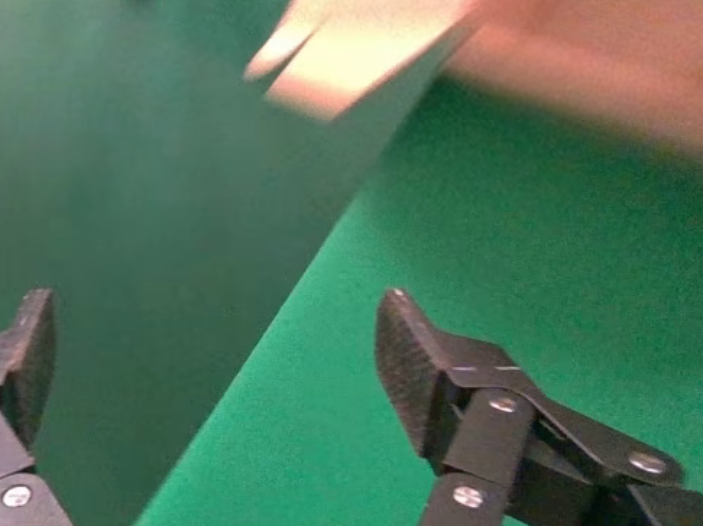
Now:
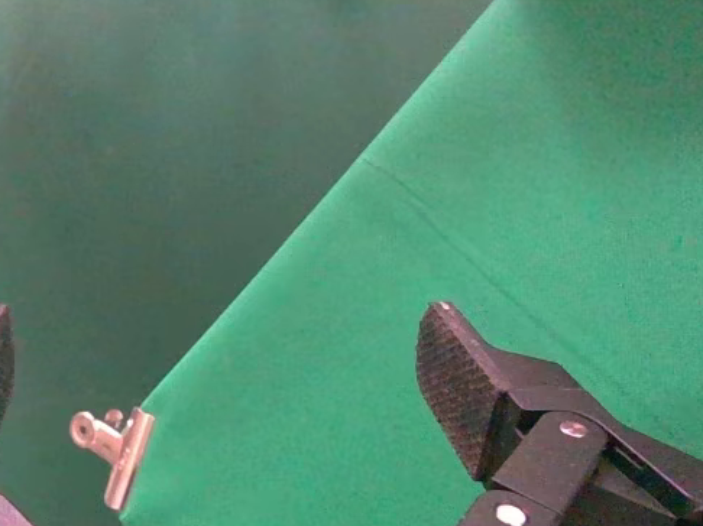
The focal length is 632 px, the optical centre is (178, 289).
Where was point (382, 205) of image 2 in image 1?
[271, 402]
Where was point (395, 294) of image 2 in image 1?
[294, 491]
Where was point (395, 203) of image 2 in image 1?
[282, 400]
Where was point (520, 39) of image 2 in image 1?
[366, 247]
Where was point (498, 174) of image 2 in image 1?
[366, 375]
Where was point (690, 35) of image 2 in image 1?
[506, 250]
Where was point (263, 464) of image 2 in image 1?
out of view
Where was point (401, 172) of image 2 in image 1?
[283, 370]
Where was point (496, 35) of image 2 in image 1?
[346, 242]
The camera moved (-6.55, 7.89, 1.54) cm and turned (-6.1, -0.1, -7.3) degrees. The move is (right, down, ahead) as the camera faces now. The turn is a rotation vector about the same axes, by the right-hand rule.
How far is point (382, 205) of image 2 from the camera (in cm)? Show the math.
Same point in image 1: (271, 402)
Lens distortion: small
Corrected for the turn = (271, 402) rotated by (6.1, 0.1, 7.3) degrees = (260, 345)
Shift in y = 345 - 205 = 140 px
Pixels from centre = 345 - 289 = 56 px
Depth = (focal length * move down - pixels from centre * move ahead) / shift = (632 * 7.89 - 56 * 1.54) / 140 = (4986.48 - 86.24) / 140 = 4900.24 / 140 = 35.0 cm
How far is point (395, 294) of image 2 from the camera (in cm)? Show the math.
Same point in image 1: (294, 491)
Lens distortion: small
Corrected for the turn = (294, 491) rotated by (6.1, 0.1, 7.3) degrees = (270, 432)
Shift in y = 432 - 294 = 138 px
Pixels from centre = 432 - 289 = 143 px
Depth = (focal length * move down - pixels from centre * move ahead) / shift = (632 * 7.89 - 143 * 1.54) / 138 = (4986.48 - 220.22) / 138 = 4766.26 / 138 = 34.5 cm
